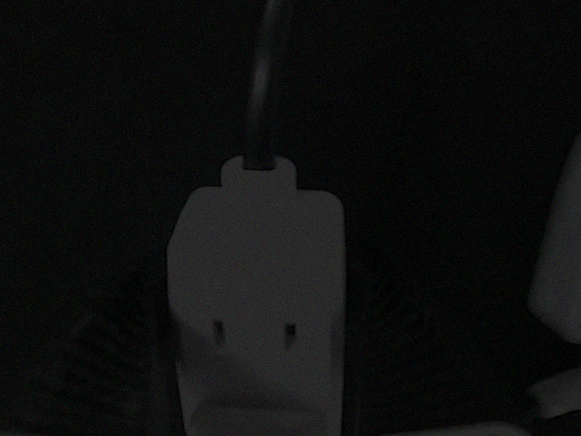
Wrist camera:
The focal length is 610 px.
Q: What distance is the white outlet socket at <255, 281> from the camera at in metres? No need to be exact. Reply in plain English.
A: Its depth is about 0.11 m.
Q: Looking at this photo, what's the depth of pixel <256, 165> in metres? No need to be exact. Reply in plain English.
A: 0.11 m from the camera.
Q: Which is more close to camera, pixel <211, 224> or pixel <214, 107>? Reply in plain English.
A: Pixel <211, 224>, it seems.
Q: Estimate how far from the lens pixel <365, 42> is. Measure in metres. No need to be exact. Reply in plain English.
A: Approximately 0.14 m.
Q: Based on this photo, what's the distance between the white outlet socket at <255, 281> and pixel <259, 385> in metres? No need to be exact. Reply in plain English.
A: 0.02 m or so.
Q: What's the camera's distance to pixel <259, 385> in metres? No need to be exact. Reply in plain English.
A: 0.11 m from the camera.
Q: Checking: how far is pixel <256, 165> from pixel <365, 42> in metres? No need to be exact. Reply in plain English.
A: They're about 0.05 m apart.
